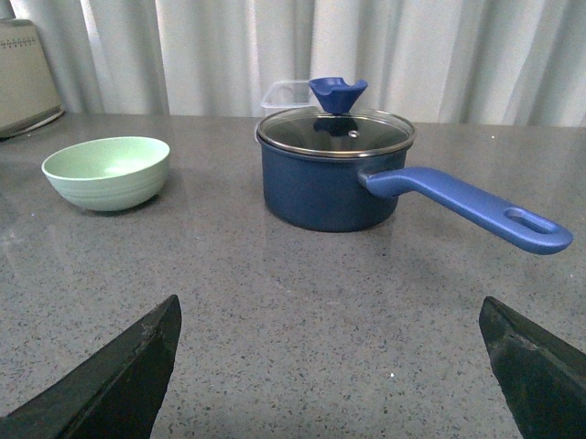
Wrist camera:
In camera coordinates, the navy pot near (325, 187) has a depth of 356 millimeters.
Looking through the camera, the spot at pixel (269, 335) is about 266 millimeters away.
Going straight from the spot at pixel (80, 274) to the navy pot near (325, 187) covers 240 millimeters.
